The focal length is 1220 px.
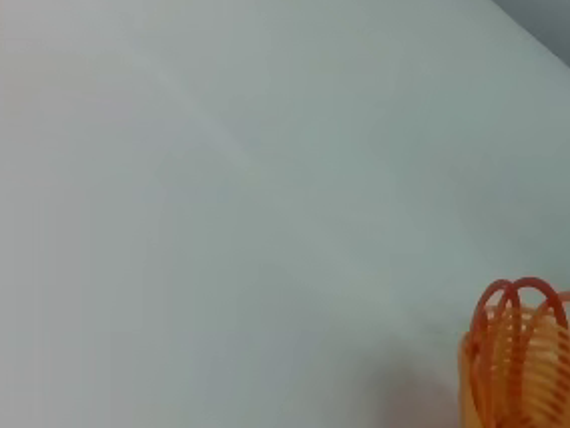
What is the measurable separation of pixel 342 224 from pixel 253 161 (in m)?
0.044

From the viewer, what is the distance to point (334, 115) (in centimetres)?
57.6

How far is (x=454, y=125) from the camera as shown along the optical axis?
64.4cm

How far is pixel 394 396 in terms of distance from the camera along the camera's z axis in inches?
16.77

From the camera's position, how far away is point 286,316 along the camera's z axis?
42.9 centimetres

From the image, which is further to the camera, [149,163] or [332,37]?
[332,37]

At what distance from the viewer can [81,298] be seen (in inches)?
15.01

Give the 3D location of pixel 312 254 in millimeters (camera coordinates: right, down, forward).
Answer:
(10, 15, 471)

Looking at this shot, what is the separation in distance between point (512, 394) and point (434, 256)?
10.9 centimetres

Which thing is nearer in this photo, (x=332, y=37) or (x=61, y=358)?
(x=61, y=358)

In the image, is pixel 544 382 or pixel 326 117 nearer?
pixel 544 382

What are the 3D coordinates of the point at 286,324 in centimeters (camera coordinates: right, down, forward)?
(0.0, 3.9, 42.6)

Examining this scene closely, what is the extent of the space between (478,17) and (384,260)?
359 millimetres

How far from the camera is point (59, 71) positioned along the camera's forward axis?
479 mm

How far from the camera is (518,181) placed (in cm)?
63.3

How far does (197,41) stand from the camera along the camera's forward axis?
1.844 feet

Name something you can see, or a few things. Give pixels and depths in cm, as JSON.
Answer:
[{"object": "tabletop", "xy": [149, 220], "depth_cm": 43.3}]

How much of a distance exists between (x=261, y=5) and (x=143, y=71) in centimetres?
13.7
